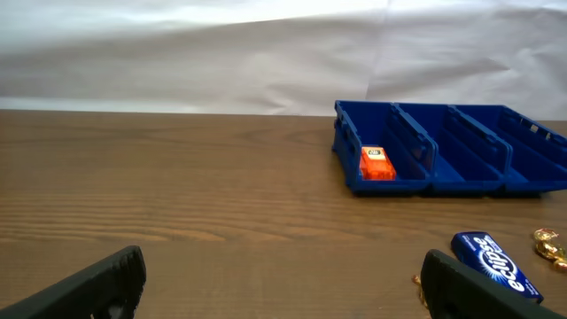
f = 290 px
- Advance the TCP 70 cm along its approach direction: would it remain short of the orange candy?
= no
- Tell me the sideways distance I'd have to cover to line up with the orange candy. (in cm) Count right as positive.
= 12.0
